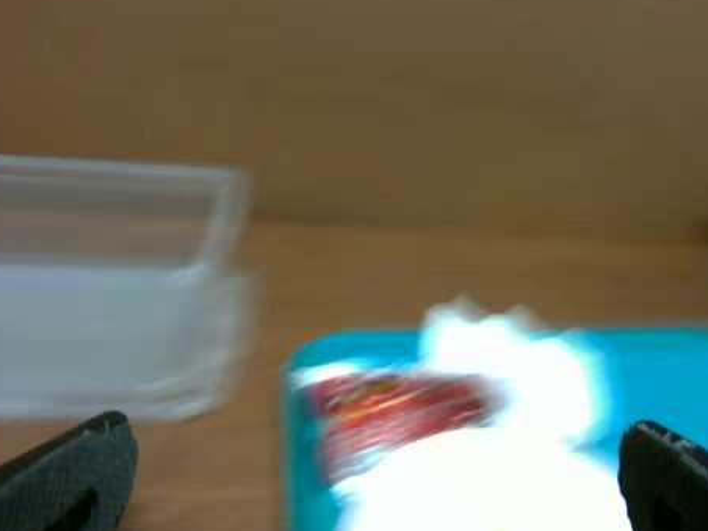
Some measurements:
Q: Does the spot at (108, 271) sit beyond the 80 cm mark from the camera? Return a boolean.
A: False
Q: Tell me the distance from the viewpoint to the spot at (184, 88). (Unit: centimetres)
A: 54.0 cm.
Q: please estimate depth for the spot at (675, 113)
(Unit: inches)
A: 23.5 in.
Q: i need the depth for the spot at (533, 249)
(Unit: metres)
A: 0.617 m.
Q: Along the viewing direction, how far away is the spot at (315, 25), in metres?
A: 0.518 m.
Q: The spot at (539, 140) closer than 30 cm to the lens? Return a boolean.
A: False
